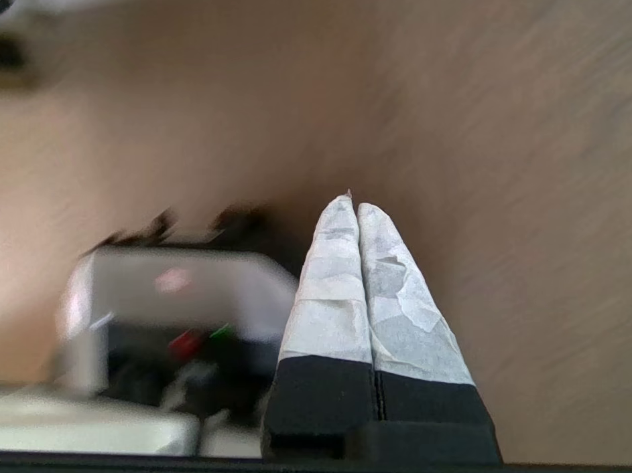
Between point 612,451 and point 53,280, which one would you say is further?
point 53,280

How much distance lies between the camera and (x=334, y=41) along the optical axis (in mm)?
602

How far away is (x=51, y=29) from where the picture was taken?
73.2cm

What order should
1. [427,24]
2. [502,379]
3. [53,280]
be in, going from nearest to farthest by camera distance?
[427,24] → [502,379] → [53,280]

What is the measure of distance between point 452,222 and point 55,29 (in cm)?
73.4

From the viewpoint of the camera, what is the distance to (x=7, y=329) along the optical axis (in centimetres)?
104.2

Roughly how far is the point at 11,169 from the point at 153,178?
339mm

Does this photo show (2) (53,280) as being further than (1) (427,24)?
Yes

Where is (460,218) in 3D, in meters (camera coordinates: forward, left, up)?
(0.627, -0.210, 0.027)

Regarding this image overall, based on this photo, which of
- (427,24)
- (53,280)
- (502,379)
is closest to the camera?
(427,24)

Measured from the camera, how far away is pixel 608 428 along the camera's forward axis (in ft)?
2.181

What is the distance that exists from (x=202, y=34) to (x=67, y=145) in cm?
35.2

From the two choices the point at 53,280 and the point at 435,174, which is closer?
the point at 435,174

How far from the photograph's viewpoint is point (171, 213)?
30.74 inches

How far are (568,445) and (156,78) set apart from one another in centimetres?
90.4

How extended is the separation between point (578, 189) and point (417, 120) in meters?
0.230

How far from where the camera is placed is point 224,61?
65.8cm

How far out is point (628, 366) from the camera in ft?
2.039

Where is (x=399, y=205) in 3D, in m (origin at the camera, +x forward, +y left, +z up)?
(0.647, -0.125, 0.047)

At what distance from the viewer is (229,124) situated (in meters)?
0.689

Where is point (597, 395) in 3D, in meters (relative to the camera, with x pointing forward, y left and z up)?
(0.651, -0.429, -0.243)

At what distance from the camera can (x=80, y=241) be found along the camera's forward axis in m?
0.863

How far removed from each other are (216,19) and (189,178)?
25.8 centimetres
